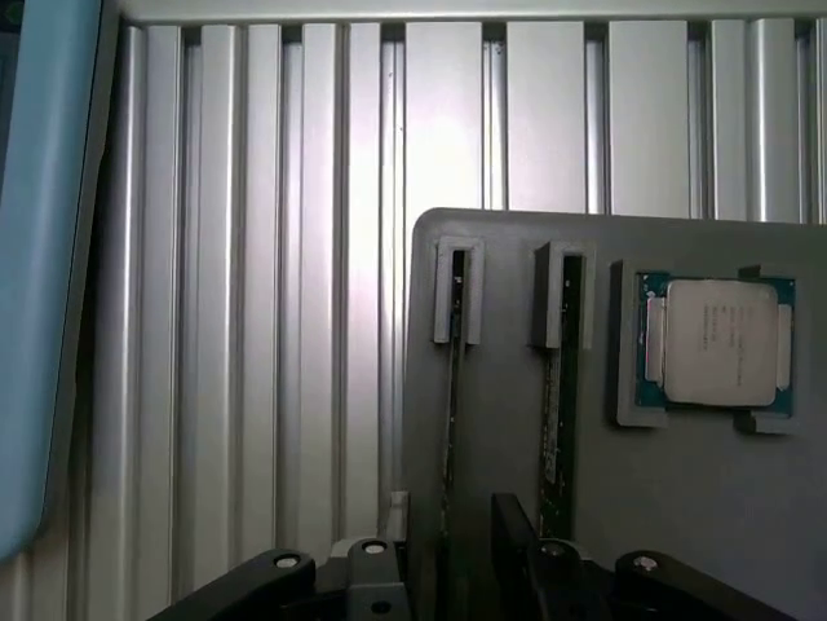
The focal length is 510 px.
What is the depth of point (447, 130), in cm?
19.6
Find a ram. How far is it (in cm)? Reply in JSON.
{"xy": [452, 414], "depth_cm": 17.6}
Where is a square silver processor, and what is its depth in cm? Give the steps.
Position in the image: (717, 343)
Endpoints: (719, 405), (723, 279)
Apparent span = √((723 - 719)² + (405 - 279)²) = 126 px
Physical span ≈ 4.3 cm
Distance from the camera = focal length · physical span / apparent span = 510 · 4.3 / 126 = 17.4 cm
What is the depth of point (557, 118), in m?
0.195
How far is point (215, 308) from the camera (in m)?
0.195
